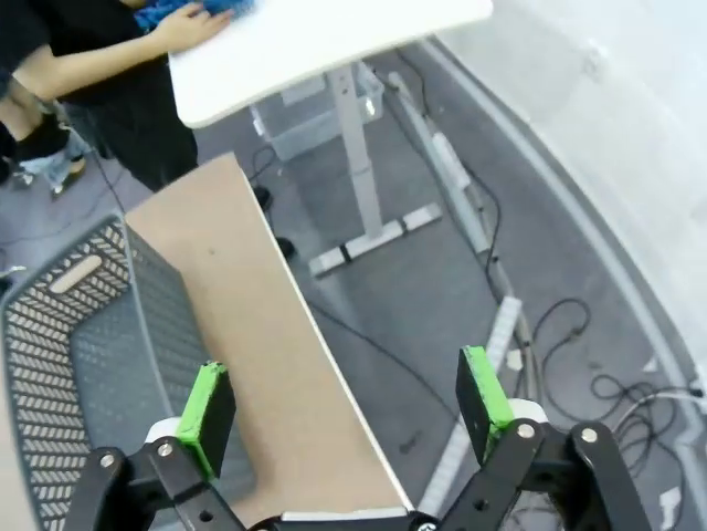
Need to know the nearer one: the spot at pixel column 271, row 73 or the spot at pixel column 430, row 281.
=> It looks like the spot at pixel column 271, row 73 is nearer.
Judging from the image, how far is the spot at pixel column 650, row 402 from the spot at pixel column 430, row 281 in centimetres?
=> About 92.1 centimetres apart.
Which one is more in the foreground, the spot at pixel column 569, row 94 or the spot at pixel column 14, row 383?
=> The spot at pixel column 14, row 383 is closer.
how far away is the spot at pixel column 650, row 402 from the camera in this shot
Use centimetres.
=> 106.7 centimetres.
